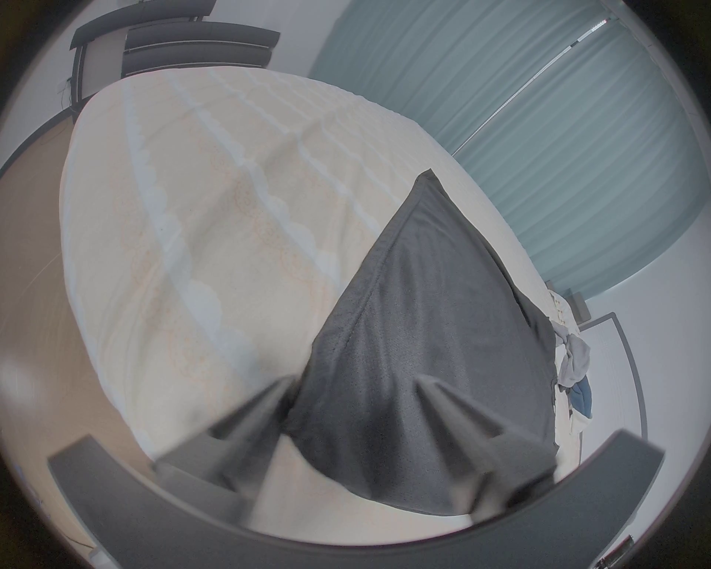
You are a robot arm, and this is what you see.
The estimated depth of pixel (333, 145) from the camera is 22 centimeters.
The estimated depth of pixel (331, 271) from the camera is 13 centimeters.
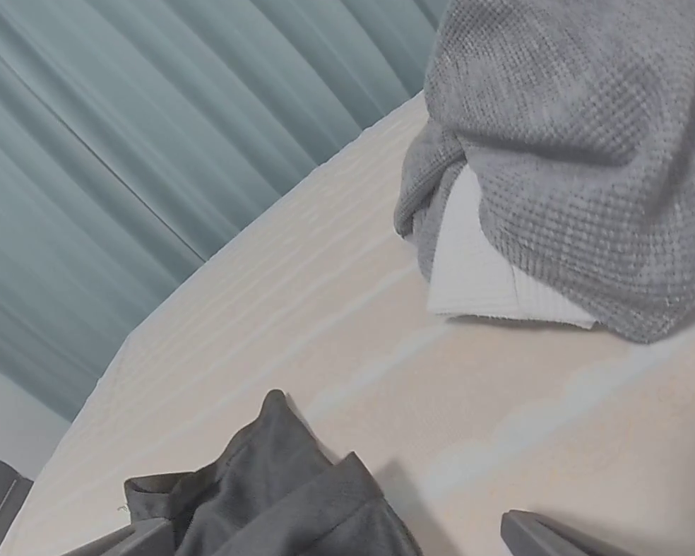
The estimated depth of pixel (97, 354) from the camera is 164 centimeters.
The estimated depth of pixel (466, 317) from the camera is 18 centimeters.
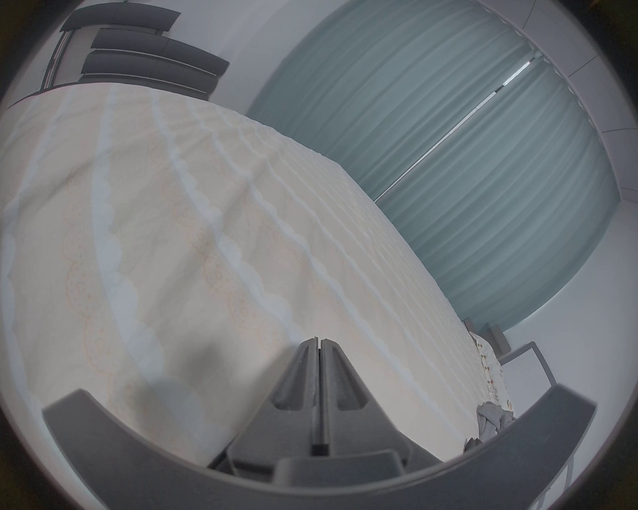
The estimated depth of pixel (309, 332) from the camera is 13 centimeters.
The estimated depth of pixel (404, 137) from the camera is 100 centimeters.
